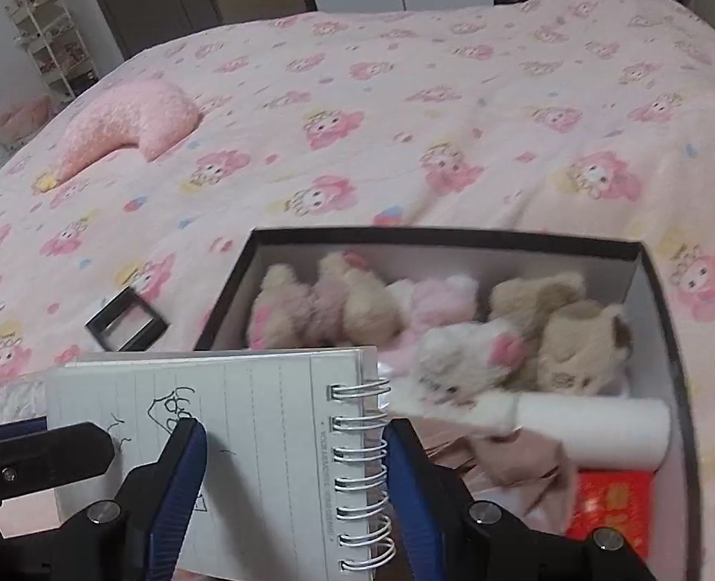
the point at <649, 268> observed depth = 26cm.
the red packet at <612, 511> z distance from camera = 20cm.
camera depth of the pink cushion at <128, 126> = 69cm.
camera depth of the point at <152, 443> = 12cm.
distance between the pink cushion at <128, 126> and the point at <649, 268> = 81cm.
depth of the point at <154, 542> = 6cm.
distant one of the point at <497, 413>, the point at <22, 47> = The point at <22, 47>.
